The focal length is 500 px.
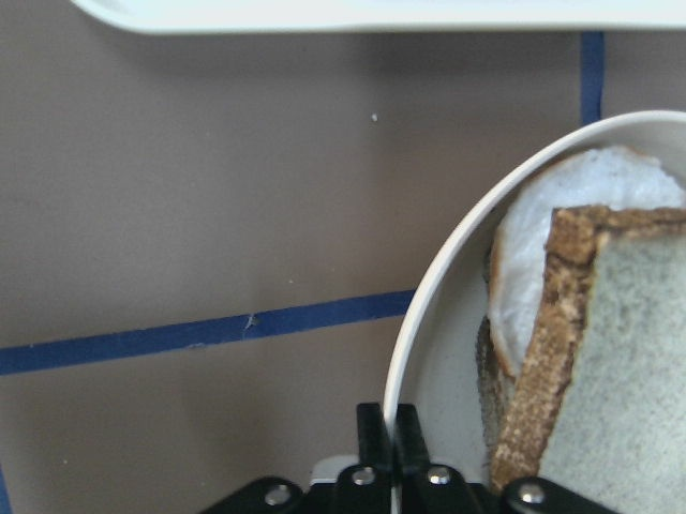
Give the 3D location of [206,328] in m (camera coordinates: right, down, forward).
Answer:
(-0.051, 0.025, 0.182)

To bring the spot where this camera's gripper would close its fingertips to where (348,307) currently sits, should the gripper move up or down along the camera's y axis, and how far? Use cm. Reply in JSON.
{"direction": "up", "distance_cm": 3.9}

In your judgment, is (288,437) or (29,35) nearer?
(29,35)

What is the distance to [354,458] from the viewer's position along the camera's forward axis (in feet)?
0.64

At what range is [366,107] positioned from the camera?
176 mm

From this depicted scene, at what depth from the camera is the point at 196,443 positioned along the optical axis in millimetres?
189

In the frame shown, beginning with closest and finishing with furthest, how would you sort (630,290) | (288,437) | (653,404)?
(630,290) → (653,404) → (288,437)

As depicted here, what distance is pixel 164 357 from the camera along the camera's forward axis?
18.1 centimetres

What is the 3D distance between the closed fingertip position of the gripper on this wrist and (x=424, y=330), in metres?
0.04

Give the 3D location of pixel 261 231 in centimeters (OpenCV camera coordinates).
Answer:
(-3.0, -1.0, 17.8)

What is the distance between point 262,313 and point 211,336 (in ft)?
0.07

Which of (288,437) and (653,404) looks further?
(288,437)

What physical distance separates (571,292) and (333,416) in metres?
0.10

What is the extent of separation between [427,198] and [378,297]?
42 millimetres

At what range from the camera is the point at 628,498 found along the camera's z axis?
18.4 centimetres

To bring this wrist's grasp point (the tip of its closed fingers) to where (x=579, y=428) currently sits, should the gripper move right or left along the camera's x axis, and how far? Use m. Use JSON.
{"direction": "right", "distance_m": 0.063}

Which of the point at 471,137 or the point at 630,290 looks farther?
the point at 471,137

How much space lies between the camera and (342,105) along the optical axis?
175 millimetres

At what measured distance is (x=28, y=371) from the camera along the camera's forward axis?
0.17 metres

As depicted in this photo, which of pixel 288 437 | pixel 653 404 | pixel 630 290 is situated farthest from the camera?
pixel 288 437

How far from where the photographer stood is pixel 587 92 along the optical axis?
7.45 inches

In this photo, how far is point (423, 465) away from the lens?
0.12m

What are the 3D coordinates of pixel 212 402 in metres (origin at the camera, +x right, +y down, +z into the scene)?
(-0.050, 0.054, 0.187)

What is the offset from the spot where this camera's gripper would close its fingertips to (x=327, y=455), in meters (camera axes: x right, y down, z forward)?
(-0.020, 0.022, 0.040)

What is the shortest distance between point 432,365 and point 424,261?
3.9cm

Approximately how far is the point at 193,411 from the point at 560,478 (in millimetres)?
132

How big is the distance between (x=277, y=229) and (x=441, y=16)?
0.09 metres
